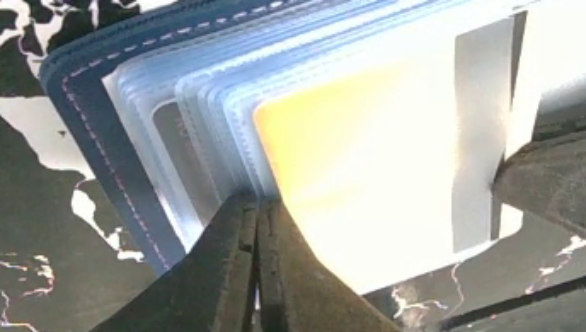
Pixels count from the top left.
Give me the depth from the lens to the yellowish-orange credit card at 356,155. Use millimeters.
About 141 millimeters
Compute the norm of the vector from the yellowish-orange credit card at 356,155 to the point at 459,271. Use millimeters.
About 131 millimeters
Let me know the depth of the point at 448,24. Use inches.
About 4.7 inches
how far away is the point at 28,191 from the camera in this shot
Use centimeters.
About 14.3 centimeters
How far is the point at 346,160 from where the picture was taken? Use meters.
About 0.141 meters
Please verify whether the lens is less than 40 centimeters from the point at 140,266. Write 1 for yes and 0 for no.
1
